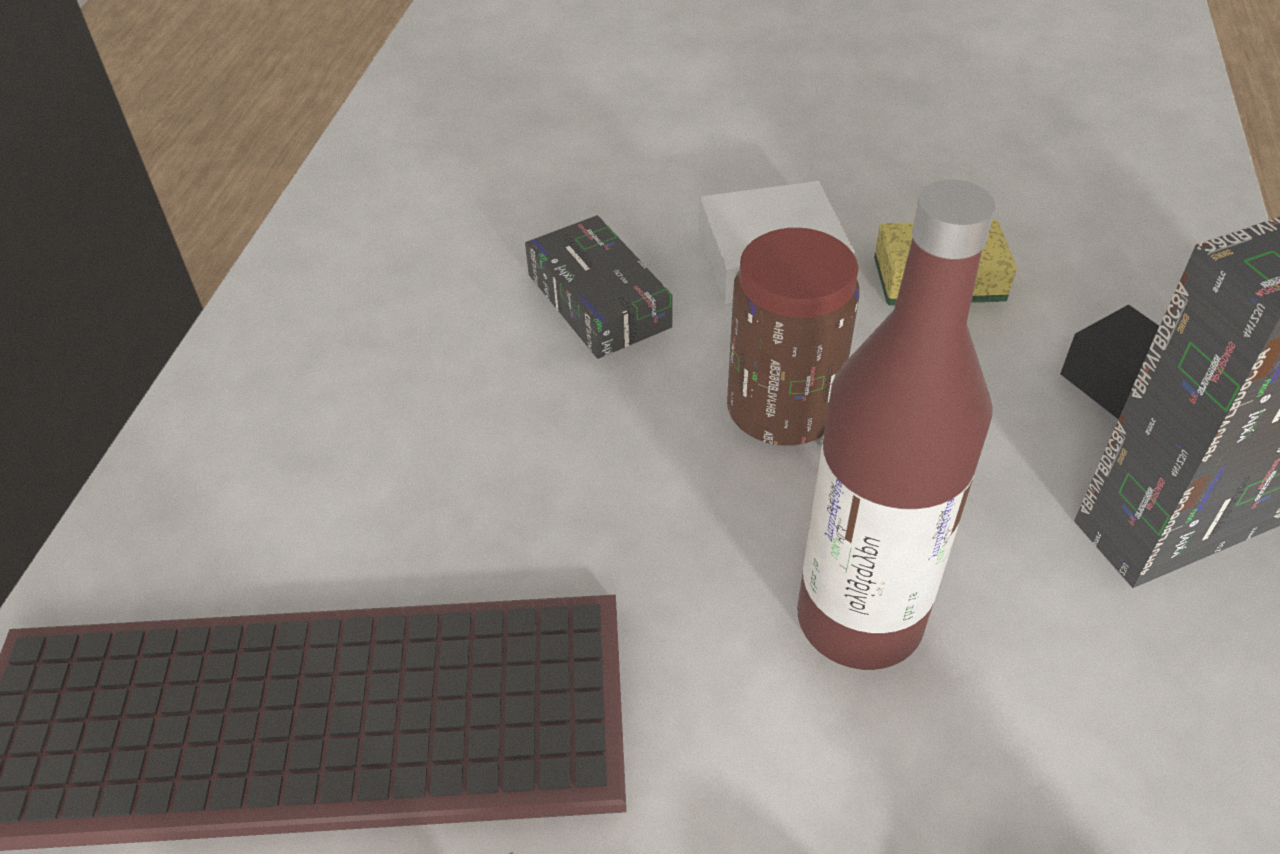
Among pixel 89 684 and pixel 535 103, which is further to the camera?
pixel 535 103

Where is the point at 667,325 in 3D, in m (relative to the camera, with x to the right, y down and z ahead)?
(0.021, -0.076, 0.838)

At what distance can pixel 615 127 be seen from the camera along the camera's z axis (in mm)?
1025

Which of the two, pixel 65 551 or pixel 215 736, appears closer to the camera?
pixel 215 736

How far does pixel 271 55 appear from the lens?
2966mm

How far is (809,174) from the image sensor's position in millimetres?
971

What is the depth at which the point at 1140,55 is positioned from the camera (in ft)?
3.582

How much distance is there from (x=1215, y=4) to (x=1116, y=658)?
301.6cm

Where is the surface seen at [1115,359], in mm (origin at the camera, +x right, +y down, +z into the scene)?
(319, -45, 754)

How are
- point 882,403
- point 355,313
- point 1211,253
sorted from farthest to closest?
point 355,313 > point 1211,253 > point 882,403

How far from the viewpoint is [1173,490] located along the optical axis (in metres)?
0.619

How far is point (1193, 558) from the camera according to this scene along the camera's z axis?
687mm

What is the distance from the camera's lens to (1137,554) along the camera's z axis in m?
0.666

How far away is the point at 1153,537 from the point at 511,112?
0.676m

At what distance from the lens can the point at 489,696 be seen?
62.5 centimetres

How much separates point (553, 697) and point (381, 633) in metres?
0.110

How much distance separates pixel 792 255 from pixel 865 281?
0.658 feet
